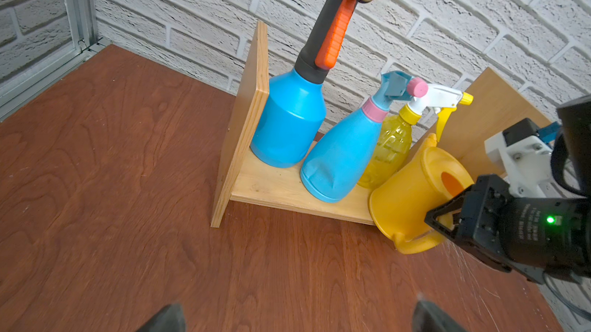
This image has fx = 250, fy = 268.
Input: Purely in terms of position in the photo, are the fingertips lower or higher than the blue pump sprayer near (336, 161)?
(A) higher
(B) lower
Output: B
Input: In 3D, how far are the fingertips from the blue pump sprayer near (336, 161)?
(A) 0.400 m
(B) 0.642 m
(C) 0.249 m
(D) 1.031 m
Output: C
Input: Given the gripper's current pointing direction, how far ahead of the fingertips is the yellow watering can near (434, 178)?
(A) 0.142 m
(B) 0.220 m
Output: B
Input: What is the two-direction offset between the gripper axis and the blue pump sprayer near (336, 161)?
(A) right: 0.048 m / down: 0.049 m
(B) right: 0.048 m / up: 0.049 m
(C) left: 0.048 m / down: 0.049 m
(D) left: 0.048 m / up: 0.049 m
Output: A
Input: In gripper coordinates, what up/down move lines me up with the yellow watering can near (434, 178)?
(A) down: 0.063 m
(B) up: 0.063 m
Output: A
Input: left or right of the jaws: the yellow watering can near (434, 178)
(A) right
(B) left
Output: A
